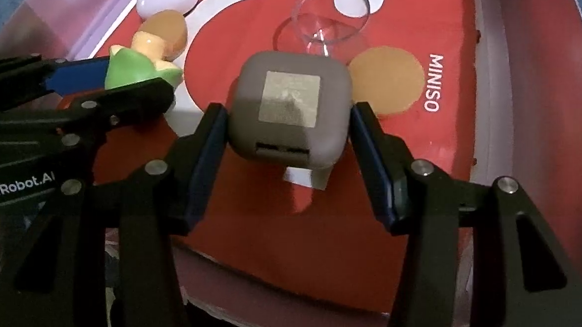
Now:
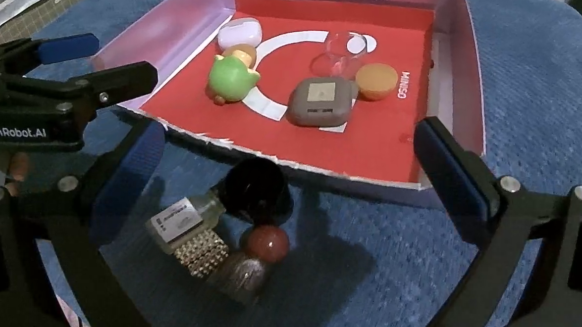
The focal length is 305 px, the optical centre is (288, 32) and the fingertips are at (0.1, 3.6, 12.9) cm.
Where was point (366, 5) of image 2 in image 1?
out of view
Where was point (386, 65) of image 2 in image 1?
[402, 43]
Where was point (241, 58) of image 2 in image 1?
[144, 48]
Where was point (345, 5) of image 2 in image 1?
out of view
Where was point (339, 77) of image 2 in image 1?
[325, 62]
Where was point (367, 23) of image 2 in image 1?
out of view
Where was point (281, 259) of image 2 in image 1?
out of view
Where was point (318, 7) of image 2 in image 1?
out of view
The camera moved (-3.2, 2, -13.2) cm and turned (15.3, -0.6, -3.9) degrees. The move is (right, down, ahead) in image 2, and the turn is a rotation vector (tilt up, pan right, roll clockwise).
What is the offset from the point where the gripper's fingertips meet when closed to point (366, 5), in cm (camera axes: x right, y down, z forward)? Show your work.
Same point in image 1: out of view, so can't triangulate
Estimated depth ≈ 34.0 cm
Right of the camera ≈ 9.0 cm
Down from the camera ≈ -3.1 cm
From the fingertips = (right, down, depth) − fingertips = (9.0, -3.1, 34.0) − (0.1, 3.6, 12.9) = (8.9, -6.7, 21.1) cm
Between the fingers? no
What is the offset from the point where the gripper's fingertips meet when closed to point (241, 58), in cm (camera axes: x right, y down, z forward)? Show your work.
Same point in image 1: (144, 48)
Lens distortion: significant, but it mostly cancels in the depth
Without the rotation = (144, 48) rotated by (-15.3, 0.6, 3.9) degrees = (138, 122)
Shift in x = 138 − 241 = -103 px
Pixels from centre = 138 − 288 = -150 px
Depth = (focal length × move right − pixels from centre × move ahead) / shift = (305 × (-3.2) − (-150) × (-13.2)) / (-103) = (-976 − 1980) / (-103) = -2956 / (-103) = 28.7 cm
Right of the camera = (x − centre x) × depth / focal length = (241 − 288) × 28.7 / 305 = -4.4 cm
Down from the camera = (y − centre y) × depth / focal length = (58 − 32) × 28.7 / 305 = 2.4 cm
From the fingertips = (right, down, depth) − fingertips = (-4.4, 2.4, 28.7) − (0.1, 3.6, 12.9) = (-4.5, -1.2, 15.8) cm
Between the fingers? no
